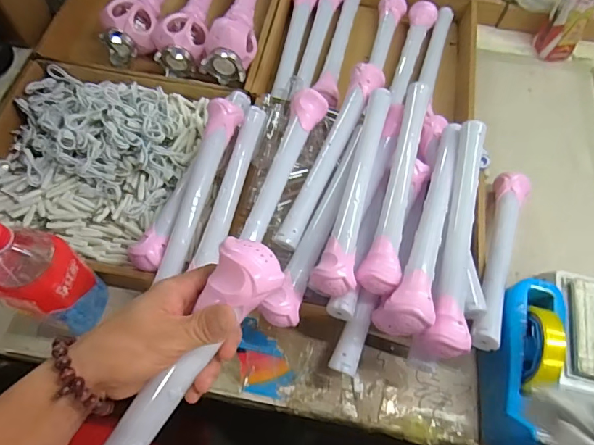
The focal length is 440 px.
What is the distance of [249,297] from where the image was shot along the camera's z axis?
30.8 cm

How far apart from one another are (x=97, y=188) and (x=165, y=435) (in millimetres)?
626

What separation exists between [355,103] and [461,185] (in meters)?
0.196

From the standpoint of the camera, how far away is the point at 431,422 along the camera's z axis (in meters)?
0.548

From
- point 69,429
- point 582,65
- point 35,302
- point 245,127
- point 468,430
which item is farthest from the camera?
point 582,65

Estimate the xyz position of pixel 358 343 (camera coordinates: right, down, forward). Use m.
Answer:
(0.076, 0.149, 0.535)

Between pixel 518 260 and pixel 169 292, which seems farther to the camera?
pixel 518 260

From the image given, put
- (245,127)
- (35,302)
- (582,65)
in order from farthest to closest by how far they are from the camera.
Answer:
(582,65) > (245,127) > (35,302)

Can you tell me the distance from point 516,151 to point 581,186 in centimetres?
11.6

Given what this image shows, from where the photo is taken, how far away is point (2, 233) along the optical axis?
0.426 m

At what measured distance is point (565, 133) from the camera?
761 millimetres

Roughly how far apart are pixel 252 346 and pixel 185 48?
510 millimetres

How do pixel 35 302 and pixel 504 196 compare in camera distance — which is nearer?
pixel 35 302

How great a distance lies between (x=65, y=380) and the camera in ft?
0.905

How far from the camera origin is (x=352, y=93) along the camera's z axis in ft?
2.116

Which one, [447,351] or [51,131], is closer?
[447,351]

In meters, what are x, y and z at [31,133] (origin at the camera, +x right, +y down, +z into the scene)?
(-0.416, -0.139, 0.684)

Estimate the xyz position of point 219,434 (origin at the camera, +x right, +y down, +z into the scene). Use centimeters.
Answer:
(-21.4, 58.4, 120.2)

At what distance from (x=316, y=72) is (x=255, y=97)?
14.1cm

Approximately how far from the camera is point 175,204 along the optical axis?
0.603 m

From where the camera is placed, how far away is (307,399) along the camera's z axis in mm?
563

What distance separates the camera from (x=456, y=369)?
0.591m

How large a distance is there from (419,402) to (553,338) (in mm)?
183
